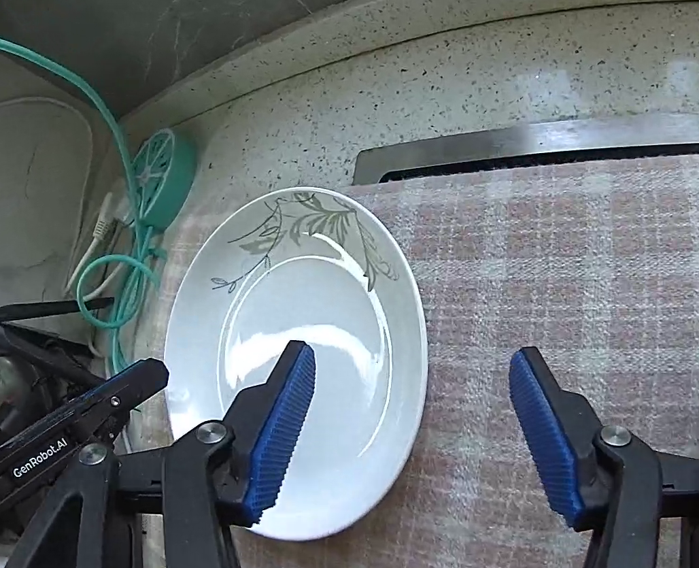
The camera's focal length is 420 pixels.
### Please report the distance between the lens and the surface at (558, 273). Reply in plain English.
Seen from the camera, the surface at (558, 273) lies at a depth of 6.3 inches.

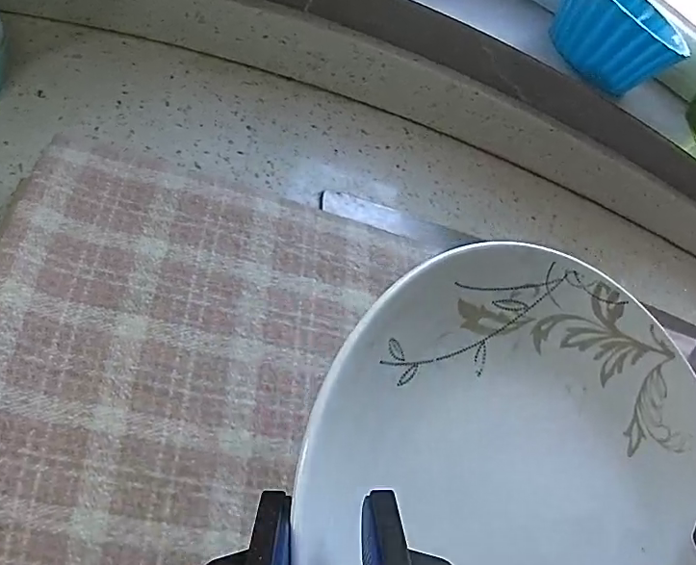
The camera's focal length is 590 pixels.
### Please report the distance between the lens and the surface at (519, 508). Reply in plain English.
Seen from the camera, the surface at (519, 508) lies at a depth of 6.5 inches.

